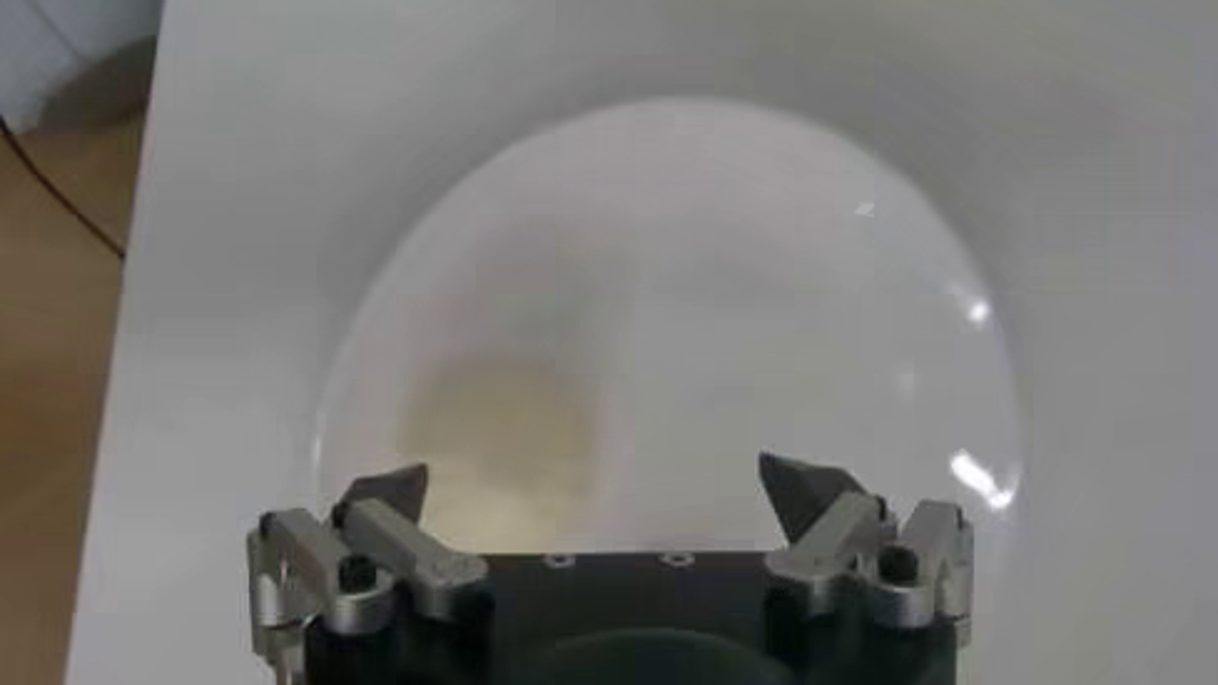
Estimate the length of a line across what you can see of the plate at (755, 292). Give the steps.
Physical span ≈ 28.8 cm
Edge pixels: (360, 307), (1008, 357)
Span in pixels = √((1008 - 360)² + (357 - 307)²) = 650 px
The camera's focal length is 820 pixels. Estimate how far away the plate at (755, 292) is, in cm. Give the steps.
Depth = focal length · physical span / span in pixels = 820 · 28.8 / 650 = 36.3 cm
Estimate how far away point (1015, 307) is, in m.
0.404
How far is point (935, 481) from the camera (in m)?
0.382
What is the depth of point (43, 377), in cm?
104.1
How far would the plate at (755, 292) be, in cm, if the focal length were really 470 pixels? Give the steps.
Depth = focal length · physical span / span in pixels = 470 · 28.8 / 650 = 20.8 cm
